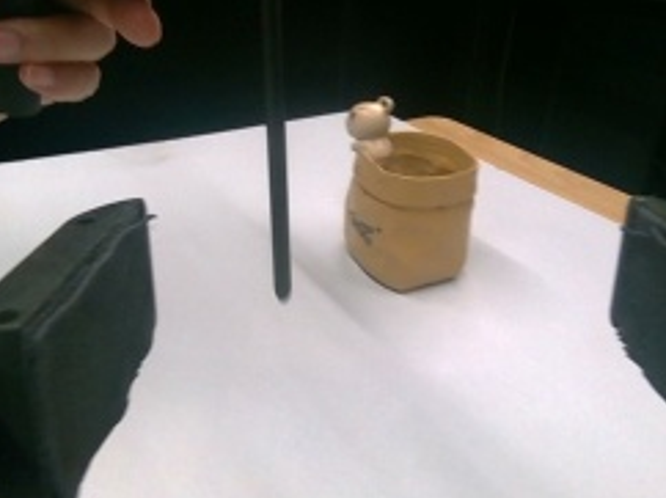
**Question:** Need the small tan cup seen at 414,185's length. In cm, please. No need to be exact.
**Answer:** About 10 cm

**Question:** distance camera the small tan cup seen at 414,185
In cm, please. No need to be exact.
**Answer:** About 33 cm

**Question:** Tell me if the small tan cup seen at 414,185 is wider than 4 cm. Answer yes or no.
**Answer:** Yes

